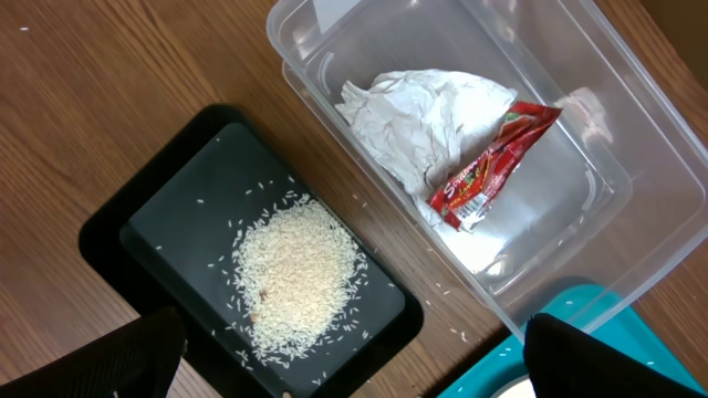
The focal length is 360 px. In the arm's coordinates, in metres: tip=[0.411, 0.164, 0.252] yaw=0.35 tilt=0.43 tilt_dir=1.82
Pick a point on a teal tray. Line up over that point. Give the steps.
Teal tray: at (625, 333)
Spot straight below the gripper: (341, 226)
Error right in the picture ≈ 0.289 m
Error up in the picture ≈ -0.107 m
Picture right, in the arm's axes = (cos(yaw), sin(yaw)) = (cos(0.35), sin(0.35)) = (0.939, 0.343)
Picture up, in the arm's axes = (-sin(yaw), cos(yaw)) = (-0.343, 0.939)
Move = error right × picture right + error up × picture up = 0.289 × (0.939, 0.343) + (-0.107) × (-0.343, 0.939) = (0.308, -0.001) m
Goal = tip + move = (0.411, 0.164) + (0.308, -0.001) = (0.719, 0.163) m
Distance to move = √(0.308² + (-0.001)²) = 0.308 m
Already lined up (within 0.02 m)? 0.308 ≥ 0.02, so no
